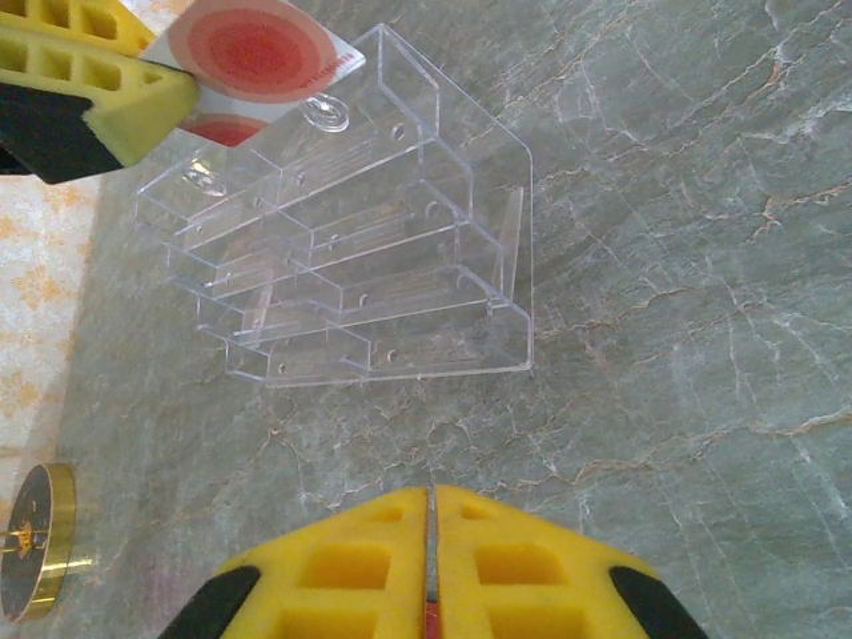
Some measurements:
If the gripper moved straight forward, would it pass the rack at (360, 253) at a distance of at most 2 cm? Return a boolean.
False
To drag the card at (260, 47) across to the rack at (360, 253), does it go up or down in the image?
down
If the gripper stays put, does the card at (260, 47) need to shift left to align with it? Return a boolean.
False
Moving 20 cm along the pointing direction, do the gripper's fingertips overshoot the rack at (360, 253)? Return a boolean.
True
